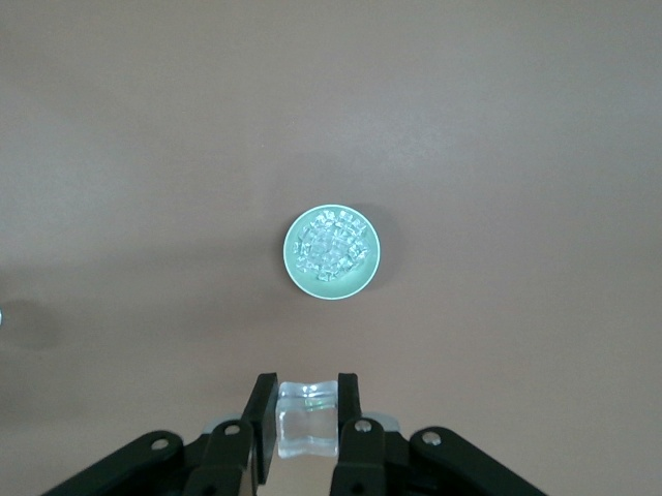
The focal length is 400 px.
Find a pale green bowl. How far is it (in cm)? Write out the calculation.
Pixel: (345, 286)
Edge pixels: (283, 252), (379, 252)
Span in the image = 379 - 283 = 96 px
True span ≈ 13.5 cm
Distance = focal length × true span / span in the image = 400 × 13.5 / 96 = 56.2 cm
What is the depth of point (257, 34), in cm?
56.2
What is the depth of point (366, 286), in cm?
62.2
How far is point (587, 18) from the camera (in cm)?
55.9
